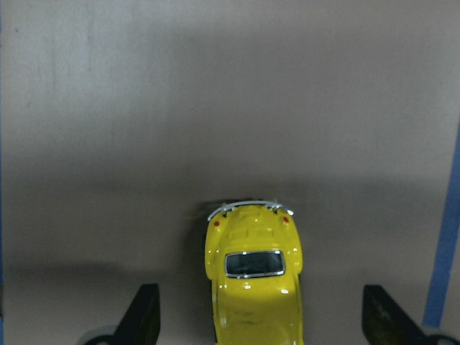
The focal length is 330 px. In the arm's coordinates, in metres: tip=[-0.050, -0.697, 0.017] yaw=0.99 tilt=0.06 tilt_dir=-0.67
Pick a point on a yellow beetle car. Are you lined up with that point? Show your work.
Yellow beetle car: at (253, 249)
Where the gripper would land: (257, 293)
Offset right in the image: about -0.003 m
Offset up in the image: about 0.028 m
Image right, in the arm's axes = (cos(yaw), sin(yaw)) = (cos(0.99), sin(0.99)) = (0.549, 0.836)
Image up, in the arm's axes = (-sin(yaw), cos(yaw)) = (-0.836, 0.549)
Move = offset right * image right + offset up * image up = -0.003 * (0.549, 0.836) + 0.028 * (-0.836, 0.549) = (-0.025, 0.013) m
Goal = tip + move = (-0.050, -0.697) + (-0.025, 0.013) = (-0.075, -0.684) m
Length of the move = sqrt((-0.025)^2 + 0.013^2) = 0.028 m
Lined up (within 0.02 m)? 0.028 >= 0.02, so no
